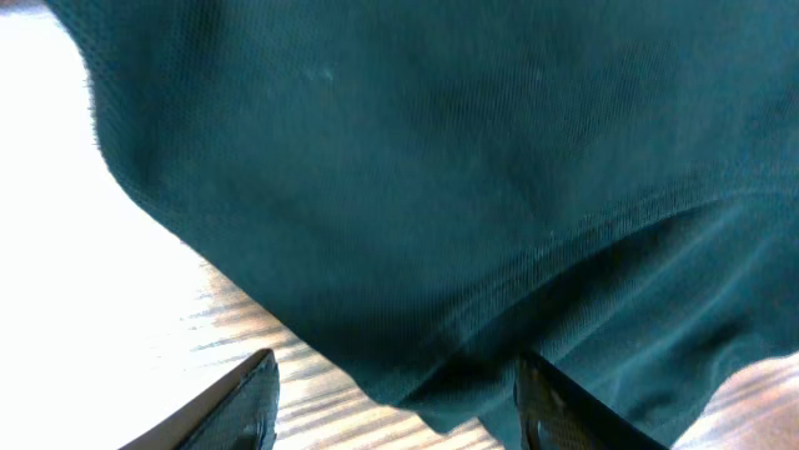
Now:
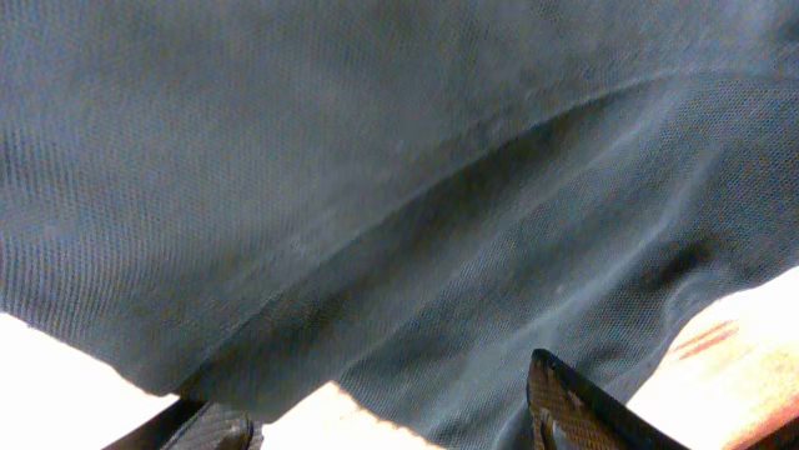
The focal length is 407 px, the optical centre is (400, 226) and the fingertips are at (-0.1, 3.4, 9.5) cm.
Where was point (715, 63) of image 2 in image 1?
[771, 186]
